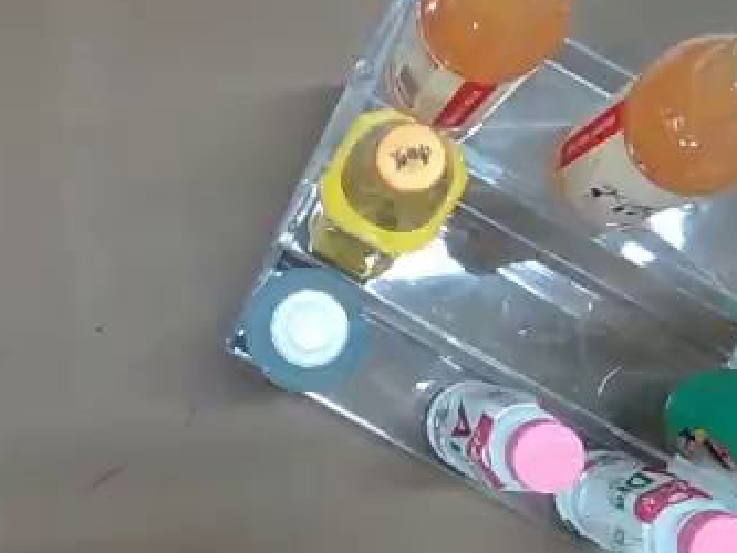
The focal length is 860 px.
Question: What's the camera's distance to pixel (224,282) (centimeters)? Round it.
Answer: Around 65 cm

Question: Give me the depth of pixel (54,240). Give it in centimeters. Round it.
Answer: Around 64 cm

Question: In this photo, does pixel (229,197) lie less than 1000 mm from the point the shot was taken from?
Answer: Yes

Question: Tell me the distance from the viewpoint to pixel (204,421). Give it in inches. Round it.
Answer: Around 25 in

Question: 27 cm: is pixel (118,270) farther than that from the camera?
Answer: Yes

